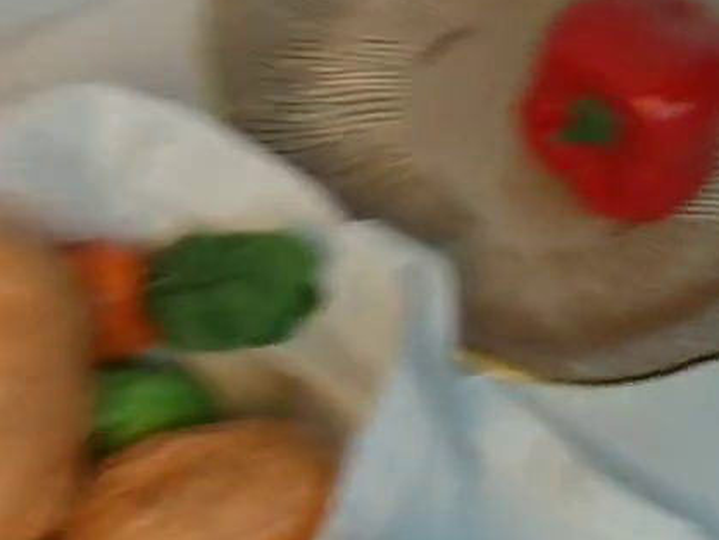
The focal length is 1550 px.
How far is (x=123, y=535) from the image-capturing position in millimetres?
446

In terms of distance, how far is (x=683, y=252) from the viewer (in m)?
0.576

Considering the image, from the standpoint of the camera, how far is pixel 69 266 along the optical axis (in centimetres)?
46.1

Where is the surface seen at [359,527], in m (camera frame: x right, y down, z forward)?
(0.000, 0.075, 0.452)

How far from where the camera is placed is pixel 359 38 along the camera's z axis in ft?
1.951

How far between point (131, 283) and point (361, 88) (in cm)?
15.0

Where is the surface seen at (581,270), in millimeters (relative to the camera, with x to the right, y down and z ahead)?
(82, 0, 570)

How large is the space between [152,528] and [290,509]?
0.129 feet

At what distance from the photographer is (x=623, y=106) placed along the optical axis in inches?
20.83

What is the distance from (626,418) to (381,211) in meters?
0.116

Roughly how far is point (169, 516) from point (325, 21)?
0.722ft

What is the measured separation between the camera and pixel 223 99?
0.569m

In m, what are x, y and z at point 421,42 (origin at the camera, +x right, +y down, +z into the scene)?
(0.024, -0.088, 0.607)

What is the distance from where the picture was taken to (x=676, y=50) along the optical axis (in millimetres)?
531

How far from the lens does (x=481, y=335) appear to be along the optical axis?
544 millimetres

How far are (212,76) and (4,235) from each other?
0.137 m

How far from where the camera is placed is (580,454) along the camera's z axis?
0.531m
